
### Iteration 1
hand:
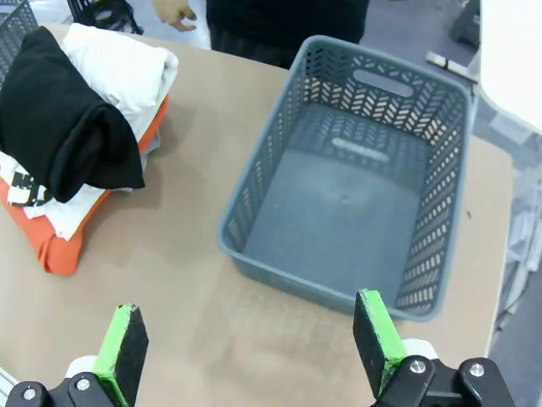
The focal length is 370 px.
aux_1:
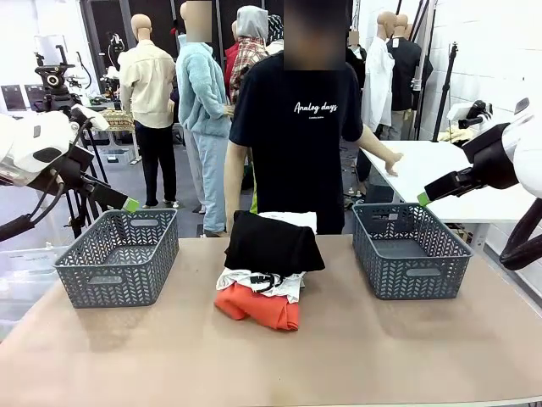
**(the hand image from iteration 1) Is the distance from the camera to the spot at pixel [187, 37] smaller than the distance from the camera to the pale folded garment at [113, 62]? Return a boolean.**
false

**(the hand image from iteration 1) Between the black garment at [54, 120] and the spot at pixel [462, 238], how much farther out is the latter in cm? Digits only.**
12.4


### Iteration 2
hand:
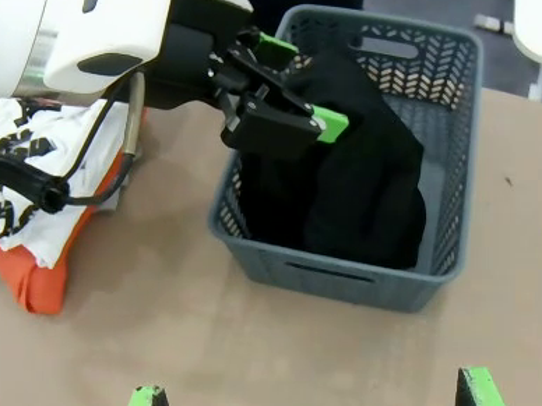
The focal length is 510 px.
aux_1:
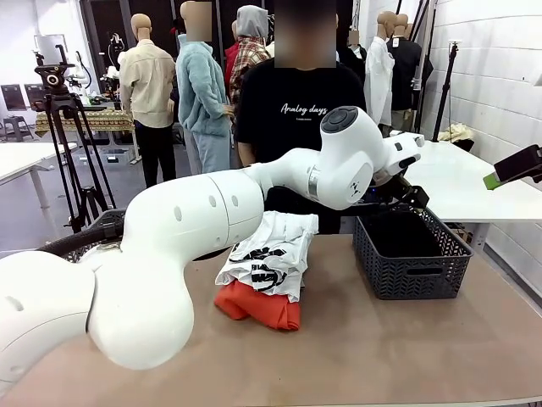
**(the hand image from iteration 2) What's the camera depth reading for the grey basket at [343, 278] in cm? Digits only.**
45.1

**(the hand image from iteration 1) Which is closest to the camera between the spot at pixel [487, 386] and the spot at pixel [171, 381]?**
spot at pixel [487, 386]

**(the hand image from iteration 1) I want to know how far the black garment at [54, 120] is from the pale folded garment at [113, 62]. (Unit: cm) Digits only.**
9.7

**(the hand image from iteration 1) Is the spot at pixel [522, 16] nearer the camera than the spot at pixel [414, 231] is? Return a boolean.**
false

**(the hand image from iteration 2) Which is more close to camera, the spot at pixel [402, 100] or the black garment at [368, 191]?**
black garment at [368, 191]

